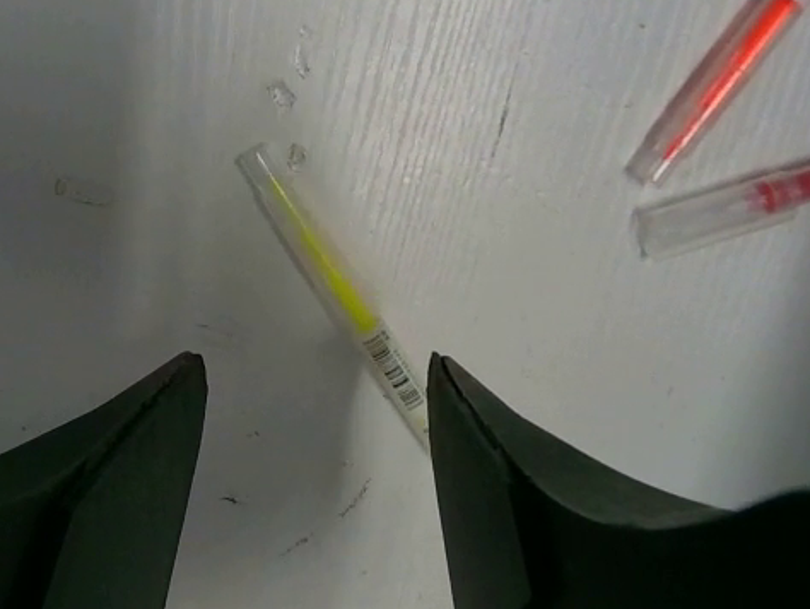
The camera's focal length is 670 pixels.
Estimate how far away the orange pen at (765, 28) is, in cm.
16.4
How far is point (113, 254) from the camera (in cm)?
16.5
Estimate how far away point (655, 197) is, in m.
0.18
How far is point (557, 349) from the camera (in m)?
0.19
